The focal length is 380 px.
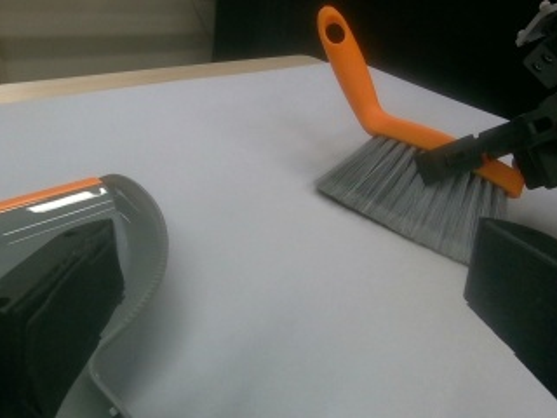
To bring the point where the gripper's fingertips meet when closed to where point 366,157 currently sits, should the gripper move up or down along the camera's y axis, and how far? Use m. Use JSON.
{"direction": "up", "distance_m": 0.048}

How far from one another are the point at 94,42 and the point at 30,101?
1229mm

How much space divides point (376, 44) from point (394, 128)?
0.767m

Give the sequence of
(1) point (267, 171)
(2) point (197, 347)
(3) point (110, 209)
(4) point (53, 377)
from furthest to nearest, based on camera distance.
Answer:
(1) point (267, 171), (3) point (110, 209), (2) point (197, 347), (4) point (53, 377)

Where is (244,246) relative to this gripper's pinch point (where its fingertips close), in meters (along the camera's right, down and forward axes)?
(-0.024, 0.016, 0.123)

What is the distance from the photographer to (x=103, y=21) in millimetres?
1335

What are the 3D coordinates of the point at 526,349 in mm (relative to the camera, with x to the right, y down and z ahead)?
(48, 27, 76)

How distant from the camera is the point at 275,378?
0.558ft

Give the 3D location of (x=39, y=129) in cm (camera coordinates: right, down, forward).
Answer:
(-19.8, -6.6, 29.9)

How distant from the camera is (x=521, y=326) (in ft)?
0.254

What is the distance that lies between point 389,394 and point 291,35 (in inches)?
50.04

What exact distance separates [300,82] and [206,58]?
1365 millimetres

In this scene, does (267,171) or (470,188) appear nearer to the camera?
(470,188)

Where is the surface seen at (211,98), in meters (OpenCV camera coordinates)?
(-0.076, -0.124, 0.420)

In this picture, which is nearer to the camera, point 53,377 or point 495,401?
point 53,377

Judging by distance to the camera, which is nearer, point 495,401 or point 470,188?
point 495,401

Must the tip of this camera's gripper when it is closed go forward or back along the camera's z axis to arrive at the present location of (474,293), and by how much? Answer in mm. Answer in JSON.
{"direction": "back", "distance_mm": 24}

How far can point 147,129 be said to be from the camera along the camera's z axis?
335mm

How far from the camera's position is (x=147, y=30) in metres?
1.466

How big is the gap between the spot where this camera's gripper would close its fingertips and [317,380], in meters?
0.094

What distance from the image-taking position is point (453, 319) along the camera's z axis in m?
0.222

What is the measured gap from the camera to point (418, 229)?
0.279 meters

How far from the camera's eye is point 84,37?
1319mm

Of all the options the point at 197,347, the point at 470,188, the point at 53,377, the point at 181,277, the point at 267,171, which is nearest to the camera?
the point at 53,377

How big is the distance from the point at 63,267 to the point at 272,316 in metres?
0.143

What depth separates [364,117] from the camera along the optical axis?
29.3 centimetres

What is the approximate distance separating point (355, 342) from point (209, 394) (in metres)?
0.079
